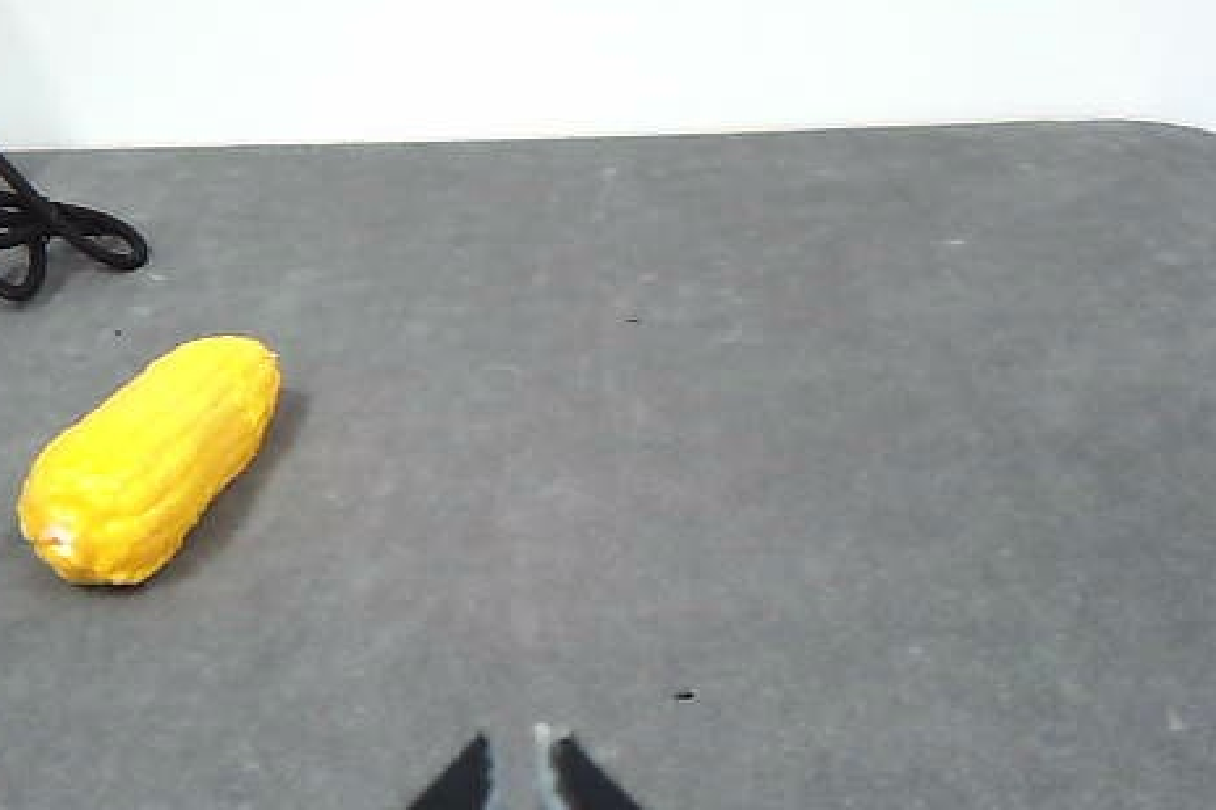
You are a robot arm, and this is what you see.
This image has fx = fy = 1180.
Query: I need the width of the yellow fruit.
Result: About 4.4 centimeters.
